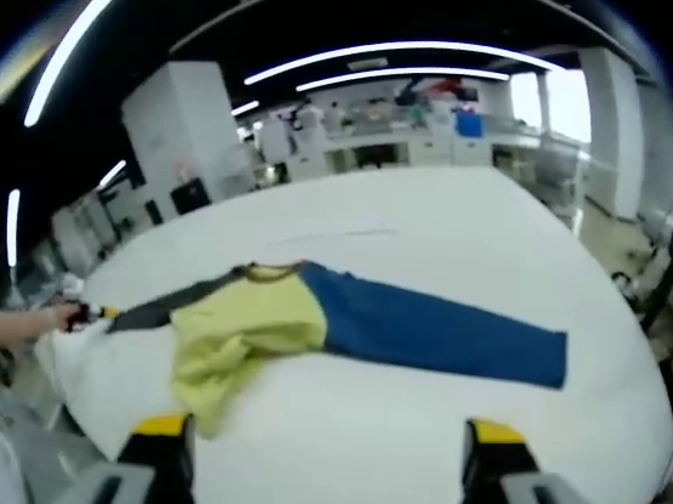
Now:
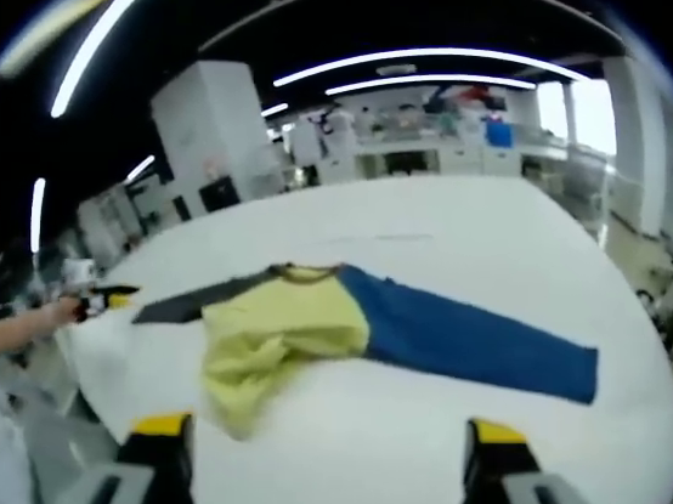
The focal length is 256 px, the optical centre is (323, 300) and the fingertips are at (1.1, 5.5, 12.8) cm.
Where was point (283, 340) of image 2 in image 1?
[243, 339]
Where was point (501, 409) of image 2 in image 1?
[469, 399]
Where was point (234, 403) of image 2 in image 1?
[200, 403]
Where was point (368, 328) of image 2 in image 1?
[326, 323]
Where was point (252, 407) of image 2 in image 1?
[216, 406]
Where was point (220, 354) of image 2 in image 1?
[187, 356]
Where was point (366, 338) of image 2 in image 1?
[323, 333]
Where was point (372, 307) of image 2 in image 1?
[331, 303]
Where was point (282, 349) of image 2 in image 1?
[242, 348]
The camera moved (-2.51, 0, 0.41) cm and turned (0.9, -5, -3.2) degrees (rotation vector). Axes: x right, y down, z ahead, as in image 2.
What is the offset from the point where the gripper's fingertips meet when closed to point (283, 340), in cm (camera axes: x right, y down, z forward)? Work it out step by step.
Same point in image 1: (243, 339)
Lens distortion: too large to triangulate
Depth by eye ≈ 29.8 cm
Right of the camera ≈ -4.7 cm
Down from the camera ≈ 4.8 cm
Offset = (right, down, depth) - fingertips = (-4.7, 4.8, 29.8) - (1.1, 5.5, 12.8) = (-5.8, -0.7, 17.0) cm
If I closed now, would that point be between the fingertips? no
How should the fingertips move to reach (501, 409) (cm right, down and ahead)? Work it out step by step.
Same point in image 1: (469, 399)
Lens distortion: too large to triangulate
Depth by eye ≈ 19.5 cm
Right of the camera ≈ 18.0 cm
Down from the camera ≈ 11.1 cm
Offset = (right, down, depth) - fingertips = (18.0, 11.1, 19.5) - (1.1, 5.5, 12.8) = (16.9, 5.6, 6.7) cm
If I closed now, would that point be between the fingertips? no
